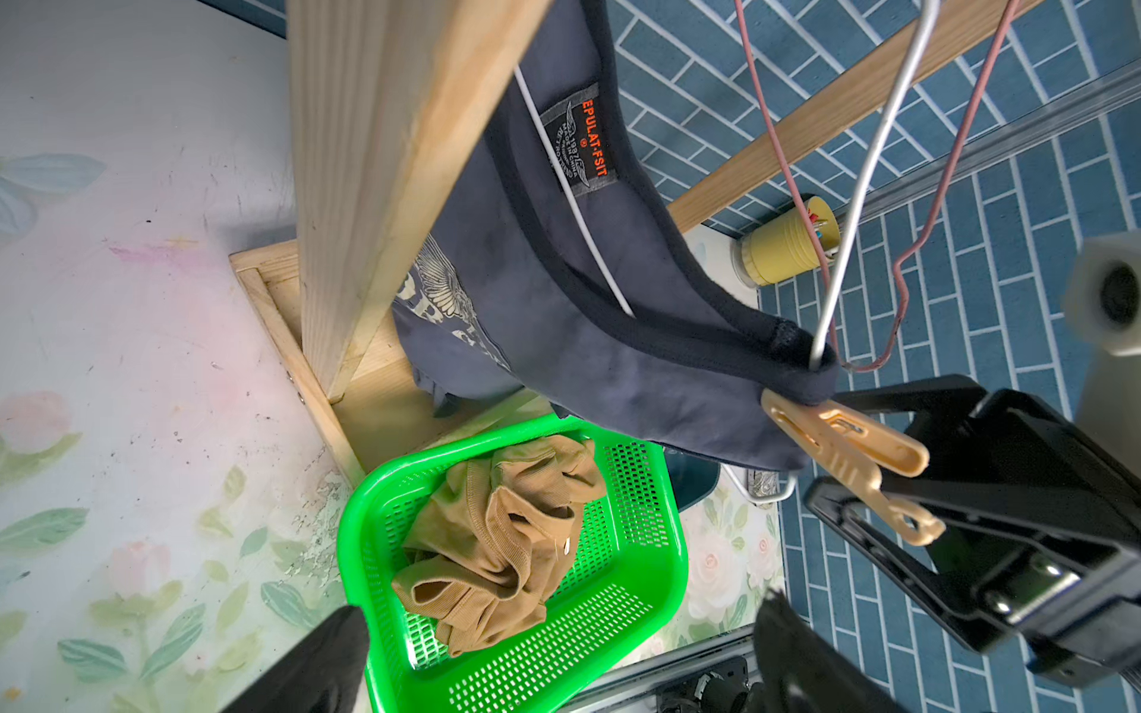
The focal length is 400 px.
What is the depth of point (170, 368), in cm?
36.0
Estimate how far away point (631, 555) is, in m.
0.550
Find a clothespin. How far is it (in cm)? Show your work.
Position in the image: (845, 439)
Endpoints: (837, 479), (885, 425)
Span in pixels = sqrt((885 - 837)^2 + (479 - 425)^2) = 72 px
Actual span: about 2.8 cm
Depth = focal length * actual span / span in pixels = 400 * 2.8 / 72 = 15.6 cm
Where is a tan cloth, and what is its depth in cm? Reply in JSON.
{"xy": [493, 538], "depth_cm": 38.2}
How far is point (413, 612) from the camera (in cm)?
39.2
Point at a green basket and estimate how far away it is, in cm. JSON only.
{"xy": [615, 600], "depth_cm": 51.0}
